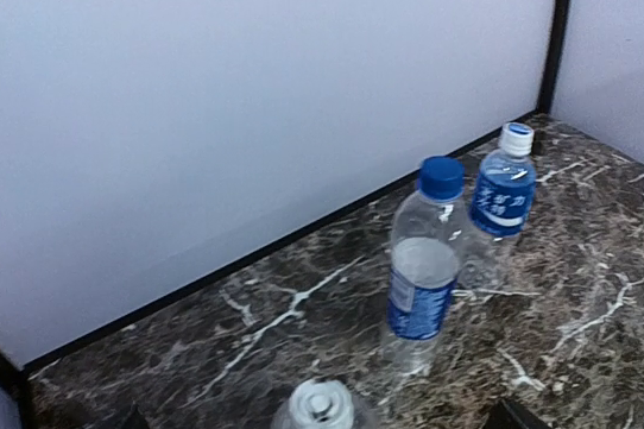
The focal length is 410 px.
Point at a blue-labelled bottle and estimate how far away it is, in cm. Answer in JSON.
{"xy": [431, 222], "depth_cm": 27.7}
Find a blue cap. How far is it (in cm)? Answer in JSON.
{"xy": [442, 175], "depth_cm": 26.1}
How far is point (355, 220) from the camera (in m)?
0.59
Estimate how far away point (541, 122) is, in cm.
80.1
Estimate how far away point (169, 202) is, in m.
0.46
